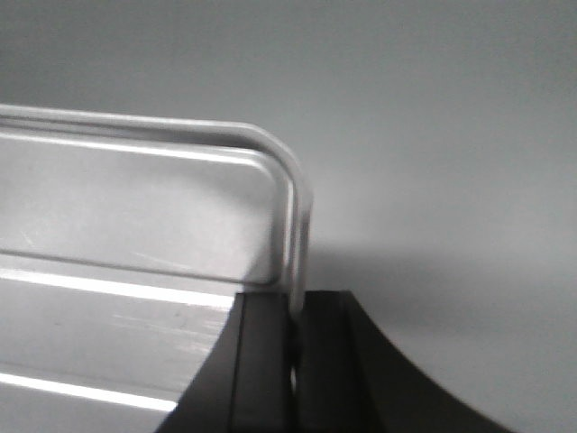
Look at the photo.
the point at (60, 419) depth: 16.1 centimetres
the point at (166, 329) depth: 14.9 centimetres
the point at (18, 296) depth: 15.3 centimetres
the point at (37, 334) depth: 15.3 centimetres
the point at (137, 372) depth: 15.2 centimetres
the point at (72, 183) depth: 14.5 centimetres
